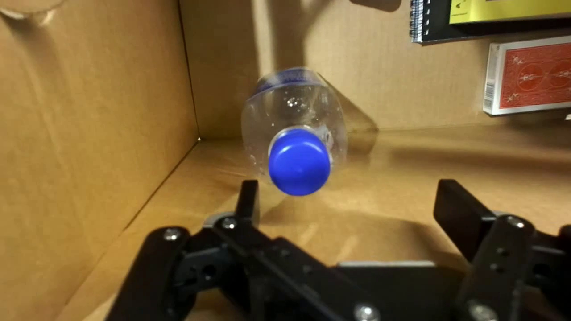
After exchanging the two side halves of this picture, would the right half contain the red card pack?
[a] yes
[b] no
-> b
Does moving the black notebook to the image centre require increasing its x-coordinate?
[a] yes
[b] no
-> b
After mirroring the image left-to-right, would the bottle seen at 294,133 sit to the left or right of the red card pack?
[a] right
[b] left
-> a
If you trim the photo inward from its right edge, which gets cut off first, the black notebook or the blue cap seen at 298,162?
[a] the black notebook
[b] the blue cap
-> a
